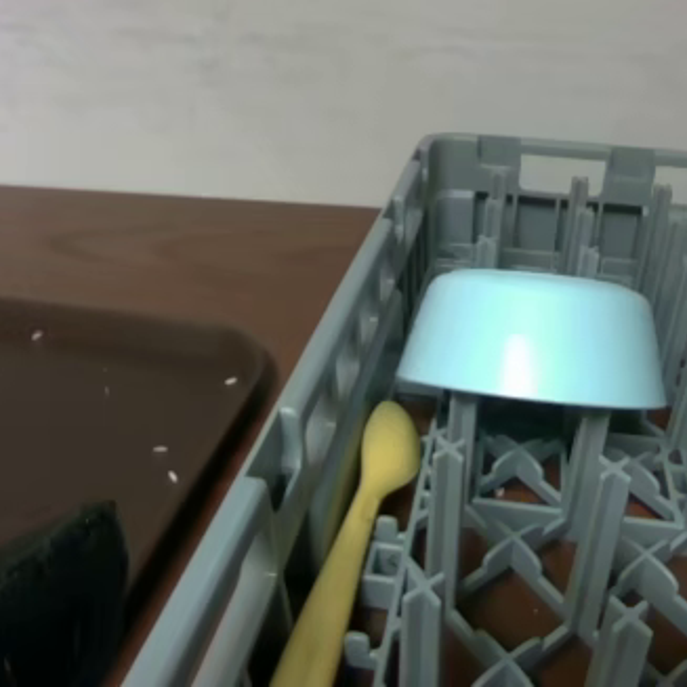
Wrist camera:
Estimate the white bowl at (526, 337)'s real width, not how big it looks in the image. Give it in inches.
approx. 2.0 in
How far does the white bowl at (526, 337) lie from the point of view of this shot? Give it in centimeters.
approx. 25.4 cm
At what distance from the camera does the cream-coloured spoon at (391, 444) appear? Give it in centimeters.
approx. 30.2 cm
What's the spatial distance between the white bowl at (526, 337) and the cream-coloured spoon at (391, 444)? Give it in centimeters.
approx. 8.8 cm
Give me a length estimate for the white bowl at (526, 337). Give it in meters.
approx. 0.101 m
